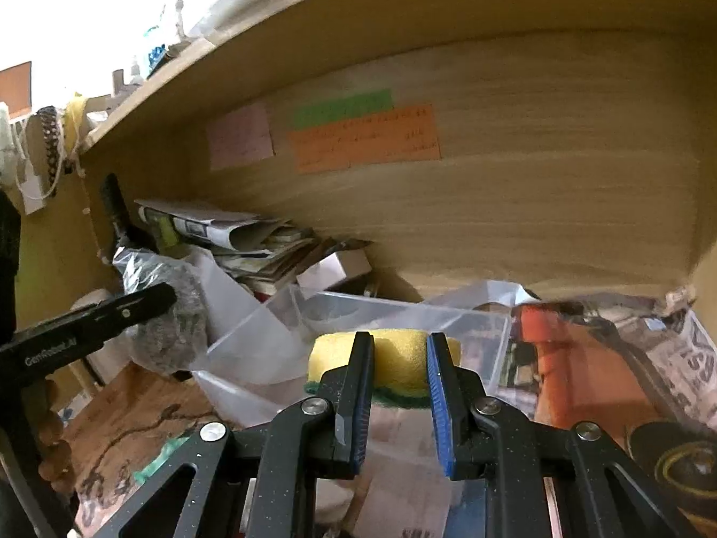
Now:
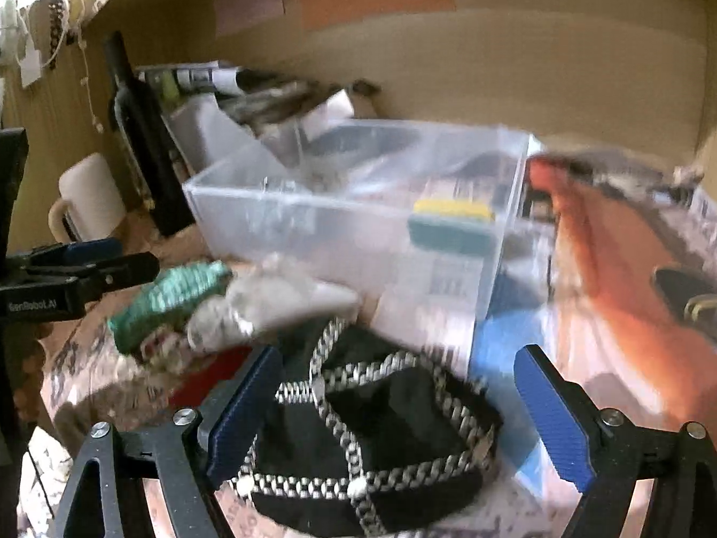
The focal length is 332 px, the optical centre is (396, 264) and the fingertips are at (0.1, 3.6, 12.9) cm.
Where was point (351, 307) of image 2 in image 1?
[343, 502]
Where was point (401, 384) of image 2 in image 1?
out of view
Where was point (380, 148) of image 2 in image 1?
[373, 315]
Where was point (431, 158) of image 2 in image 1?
[422, 319]
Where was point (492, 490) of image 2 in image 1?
out of view
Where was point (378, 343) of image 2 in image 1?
out of view
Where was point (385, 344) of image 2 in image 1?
out of view
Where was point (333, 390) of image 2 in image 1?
out of view
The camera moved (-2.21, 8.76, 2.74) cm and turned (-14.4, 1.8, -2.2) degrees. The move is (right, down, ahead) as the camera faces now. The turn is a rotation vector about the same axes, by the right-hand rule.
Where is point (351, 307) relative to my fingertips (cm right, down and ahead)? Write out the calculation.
Same point in image 1: (343, 502)
Lens distortion: too large to triangulate
Depth ~ 18.8 cm
Right of the camera = (x - centre x) * depth / focal length = (351 - 396) * 18.8 / 332 = -2.5 cm
Down from the camera = (y - centre y) * depth / focal length = (307 - 264) * 18.8 / 332 = 2.4 cm
From the fingertips = (right, down, depth) - fingertips = (-2.5, 2.4, 18.8) - (0.1, 3.6, 12.9) = (-2.6, -1.2, 5.9) cm
Would closing now pinch that exact spot? no
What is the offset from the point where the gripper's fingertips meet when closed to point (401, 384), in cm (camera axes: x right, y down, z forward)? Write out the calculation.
Same point in image 1: out of view, so can't triangulate
Depth ~ 11.2 cm
Right of the camera ~ 0.2 cm
Down from the camera ~ 4.3 cm
From the fingertips = (right, down, depth) - fingertips = (0.2, 4.3, 11.2) - (0.1, 3.6, 12.9) = (0.1, 0.7, -1.7) cm
Would closing now pinch that exact spot? yes
